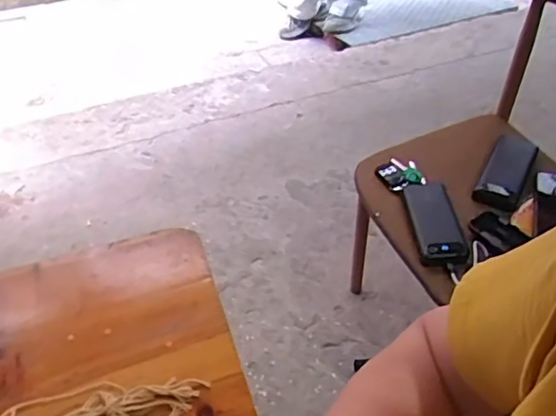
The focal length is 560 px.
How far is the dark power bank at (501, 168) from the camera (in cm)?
98.3
